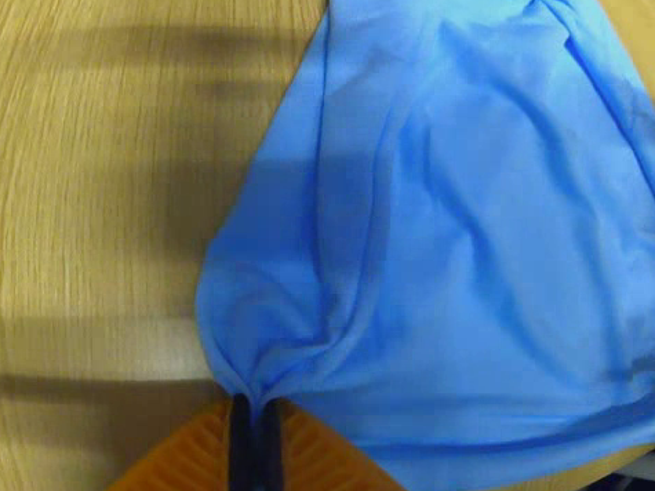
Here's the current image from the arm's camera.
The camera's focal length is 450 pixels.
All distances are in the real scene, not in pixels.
Tell me the distance between pixel (211, 258) and pixel (425, 48). Tell me briefly.
That's roughly 14.3cm.

I want to know how far pixel (17, 235) is from the camera. Tell me briefly.
Looks like 13.2cm.

Does pixel (211, 258) lie farther from the camera than pixel (226, 28)? Return a boolean.
false

Depth estimate for pixel (112, 308), please. Tell me briefly.
Maybe 13.8cm.

how far away is the blue shirt at (465, 200) from pixel (17, 235)
Tell me briefly.
They're about 17.4cm apart.

Which is the more faraway one, pixel (327, 326) or pixel (425, 48)? Tell me briefly.
That would be pixel (425, 48).

